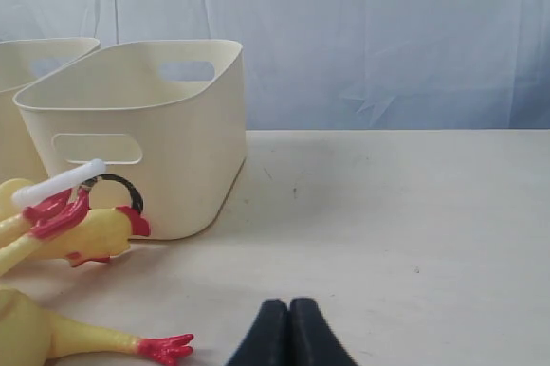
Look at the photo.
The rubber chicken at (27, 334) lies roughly 0.26 m from the fingertips.
